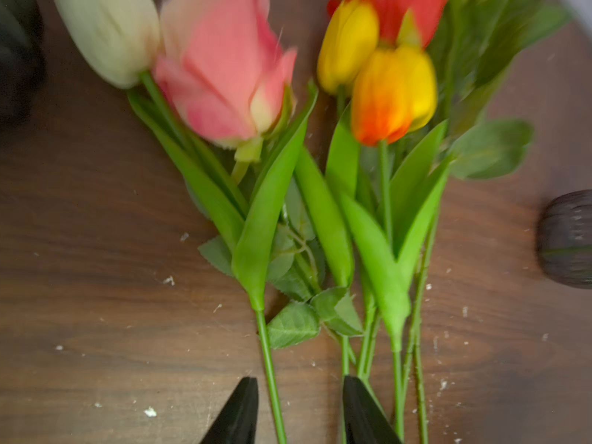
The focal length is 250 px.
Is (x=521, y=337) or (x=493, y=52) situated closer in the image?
(x=493, y=52)

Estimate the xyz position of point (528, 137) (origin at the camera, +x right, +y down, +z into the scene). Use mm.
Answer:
(130, -44, 142)

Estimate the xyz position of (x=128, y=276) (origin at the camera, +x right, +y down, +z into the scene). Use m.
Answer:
(-0.086, 0.026, 0.127)

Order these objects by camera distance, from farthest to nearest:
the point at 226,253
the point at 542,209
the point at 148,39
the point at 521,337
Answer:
the point at 542,209 > the point at 521,337 > the point at 226,253 > the point at 148,39

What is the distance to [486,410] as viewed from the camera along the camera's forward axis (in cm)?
25.5

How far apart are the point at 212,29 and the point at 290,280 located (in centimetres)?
11.8

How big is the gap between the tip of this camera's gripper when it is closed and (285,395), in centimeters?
8.5

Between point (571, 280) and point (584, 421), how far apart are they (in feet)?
0.944

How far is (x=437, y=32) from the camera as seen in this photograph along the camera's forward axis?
0.167m

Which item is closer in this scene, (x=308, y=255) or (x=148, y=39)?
(x=148, y=39)

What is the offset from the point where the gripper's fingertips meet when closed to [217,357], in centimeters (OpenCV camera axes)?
(-4.7, 1.8, 5.2)

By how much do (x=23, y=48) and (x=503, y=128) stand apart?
0.744 ft

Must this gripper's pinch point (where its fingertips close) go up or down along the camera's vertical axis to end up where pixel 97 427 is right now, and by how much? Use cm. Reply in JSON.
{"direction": "down", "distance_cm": 3.8}

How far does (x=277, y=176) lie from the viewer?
12.6 centimetres

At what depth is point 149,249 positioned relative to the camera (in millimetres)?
132

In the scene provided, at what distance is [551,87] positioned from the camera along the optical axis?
32.4cm

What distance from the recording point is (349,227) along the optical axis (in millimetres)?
157

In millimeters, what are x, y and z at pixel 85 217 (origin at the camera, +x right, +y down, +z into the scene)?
(-101, -2, 121)

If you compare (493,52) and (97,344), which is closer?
(97,344)

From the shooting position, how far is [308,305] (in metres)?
0.156

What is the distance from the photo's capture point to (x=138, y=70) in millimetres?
113

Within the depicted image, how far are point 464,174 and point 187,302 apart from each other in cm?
19.3

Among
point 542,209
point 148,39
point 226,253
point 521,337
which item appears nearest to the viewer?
point 148,39

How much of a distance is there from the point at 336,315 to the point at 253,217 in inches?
2.66

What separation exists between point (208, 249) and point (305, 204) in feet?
0.206

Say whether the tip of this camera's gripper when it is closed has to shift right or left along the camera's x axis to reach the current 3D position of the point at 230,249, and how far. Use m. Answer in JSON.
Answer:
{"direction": "left", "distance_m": 0.037}

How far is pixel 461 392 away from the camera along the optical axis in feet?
0.780
